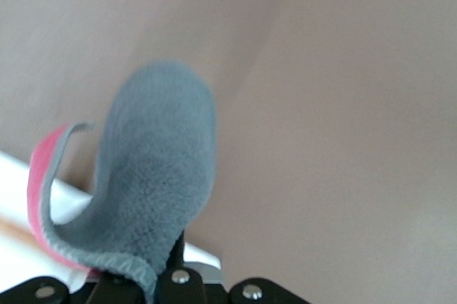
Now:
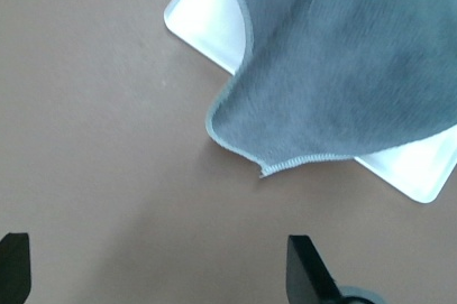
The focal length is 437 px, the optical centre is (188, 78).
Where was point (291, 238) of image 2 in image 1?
on the gripper
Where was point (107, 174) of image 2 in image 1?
out of view
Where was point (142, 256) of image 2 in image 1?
out of view
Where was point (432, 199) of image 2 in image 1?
out of view
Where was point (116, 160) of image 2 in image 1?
out of view
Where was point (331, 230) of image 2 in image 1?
out of view
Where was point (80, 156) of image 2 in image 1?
out of view
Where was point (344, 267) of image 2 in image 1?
out of view
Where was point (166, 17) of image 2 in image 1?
out of view
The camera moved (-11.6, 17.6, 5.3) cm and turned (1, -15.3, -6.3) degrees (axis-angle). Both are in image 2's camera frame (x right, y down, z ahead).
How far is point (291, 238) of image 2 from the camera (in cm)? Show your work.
Match in image 1: it moves with the camera, so can't triangulate
Depth ≈ 14.6 cm
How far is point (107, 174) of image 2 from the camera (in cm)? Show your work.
Match in image 1: out of view, so can't triangulate
Depth ≈ 31.2 cm
